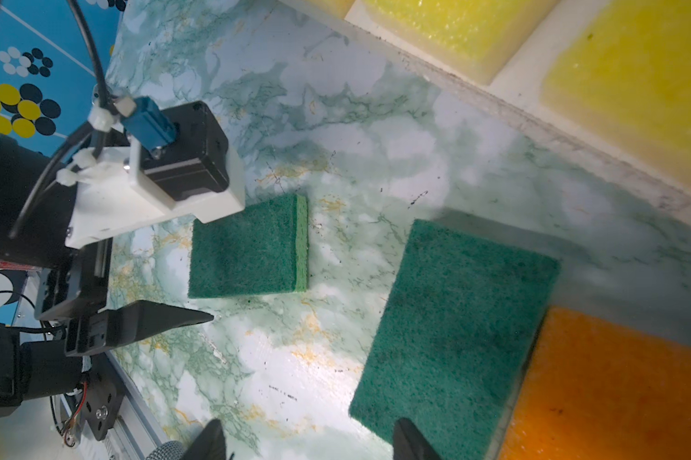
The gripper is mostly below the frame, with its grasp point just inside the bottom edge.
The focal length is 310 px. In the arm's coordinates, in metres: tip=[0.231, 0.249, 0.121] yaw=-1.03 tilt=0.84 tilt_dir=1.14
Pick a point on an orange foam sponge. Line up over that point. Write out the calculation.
Orange foam sponge: at (615, 420)
Going straight down, the gripper lands at: (394, 384)
Gap right in the picture ≈ 0.089 m
Gap up in the picture ≈ -0.005 m
Picture right, in the arm's axes = (cos(yaw), sin(yaw)) = (cos(-1.03), sin(-1.03)) = (0.515, -0.857)
Picture up, in the arm's axes = (-sin(yaw), cos(yaw)) = (0.857, 0.515)
Move = gap right × picture right + gap up × picture up = 0.089 × (0.515, -0.857) + (-0.005) × (0.857, 0.515) = (0.042, -0.079) m
Target = tip + move = (0.231, 0.249) + (0.042, -0.079) = (0.273, 0.170) m
Length of the move = √(0.042² + (-0.079)²) = 0.089 m
Lined up to begin with (within 0.02 m)? 0.089 ≥ 0.02, so no
